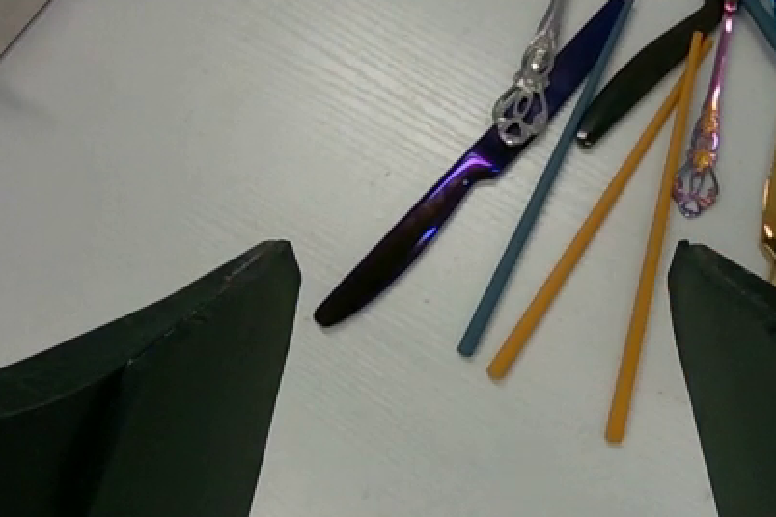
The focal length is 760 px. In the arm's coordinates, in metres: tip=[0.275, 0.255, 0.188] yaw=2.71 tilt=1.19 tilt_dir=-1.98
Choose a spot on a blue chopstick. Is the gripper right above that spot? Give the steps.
Blue chopstick: at (477, 325)
Spot straight below the gripper: (512, 346)
Offset right in the image: about -0.015 m
Offset up in the image: about 0.009 m
Image right, in the arm's axes = (cos(yaw), sin(yaw)) = (cos(2.71), sin(2.71)) = (-0.908, 0.418)
Image up, in the arm's axes = (-sin(yaw), cos(yaw)) = (-0.418, -0.908)
Move = offset right * image right + offset up * image up = -0.015 * (-0.908, 0.418) + 0.009 * (-0.418, -0.908) = (0.010, -0.014) m
New position = tip + move = (0.275, 0.255) + (0.010, -0.014) = (0.285, 0.241) m
Distance to move = sqrt(0.010^2 + (-0.014)^2) = 0.017 m
Lined up (within 0.02 m)? 0.017 < 0.02, so yes
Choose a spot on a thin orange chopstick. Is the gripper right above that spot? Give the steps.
Thin orange chopstick: at (641, 311)
Spot straight below the gripper: (512, 346)
Offset right in the image: about 0.055 m
Offset up in the image: about 0.013 m
Image right, in the arm's axes = (cos(yaw), sin(yaw)) = (cos(2.71), sin(2.71)) = (-0.908, 0.418)
Image up, in the arm's axes = (-sin(yaw), cos(yaw)) = (-0.418, -0.908)
Move = offset right * image right + offset up * image up = 0.055 * (-0.908, 0.418) + 0.013 * (-0.418, -0.908) = (-0.055, 0.011) m
New position = tip + move = (0.275, 0.255) + (-0.055, 0.011) = (0.220, 0.266) m
Distance to move = sqrt((-0.055)^2 + 0.011^2) = 0.056 m
Lined up (within 0.02 m)? 0.056 >= 0.02, so no
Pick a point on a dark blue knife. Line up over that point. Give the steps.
Dark blue knife: at (487, 157)
Spot straight below the gripper: (512, 346)
Offset right in the image: about -0.010 m
Offset up in the image: about 0.084 m
Image right, in the arm's axes = (cos(yaw), sin(yaw)) = (cos(2.71), sin(2.71)) = (-0.908, 0.418)
Image up, in the arm's axes = (-sin(yaw), cos(yaw)) = (-0.418, -0.908)
Move = offset right * image right + offset up * image up = -0.010 * (-0.908, 0.418) + 0.084 * (-0.418, -0.908) = (-0.026, -0.080) m
New position = tip + move = (0.275, 0.255) + (-0.026, -0.080) = (0.249, 0.175) m
Distance to move = sqrt((-0.026)^2 + (-0.080)^2) = 0.084 m
Lined up to begin with (within 0.02 m)? 0.084 >= 0.02, so no
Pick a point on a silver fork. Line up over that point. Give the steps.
Silver fork: at (520, 112)
Spot straight below the gripper: (512, 346)
Offset right in the image: about 0.005 m
Offset up in the image: about 0.105 m
Image right, in the arm's axes = (cos(yaw), sin(yaw)) = (cos(2.71), sin(2.71)) = (-0.908, 0.418)
Image up, in the arm's axes = (-sin(yaw), cos(yaw)) = (-0.418, -0.908)
Move = offset right * image right + offset up * image up = 0.005 * (-0.908, 0.418) + 0.105 * (-0.418, -0.908) = (-0.048, -0.093) m
New position = tip + move = (0.275, 0.255) + (-0.048, -0.093) = (0.227, 0.162) m
Distance to move = sqrt((-0.048)^2 + (-0.093)^2) = 0.105 m
Lined up to begin with (within 0.02 m)? 0.105 >= 0.02, so no
